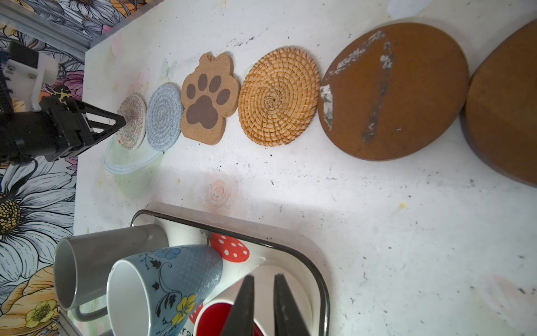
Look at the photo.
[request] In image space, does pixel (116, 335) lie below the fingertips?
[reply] Yes.
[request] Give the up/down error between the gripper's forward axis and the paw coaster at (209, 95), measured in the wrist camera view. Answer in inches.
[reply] Should be 2.6 in up.
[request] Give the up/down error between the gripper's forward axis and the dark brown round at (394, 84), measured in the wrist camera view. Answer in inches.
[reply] Should be 3.2 in up.
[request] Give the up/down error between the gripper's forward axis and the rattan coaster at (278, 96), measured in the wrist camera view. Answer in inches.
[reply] Should be 2.7 in up.
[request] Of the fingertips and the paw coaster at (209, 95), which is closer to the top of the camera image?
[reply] The paw coaster at (209, 95) is nearer the top of the camera image than the fingertips.
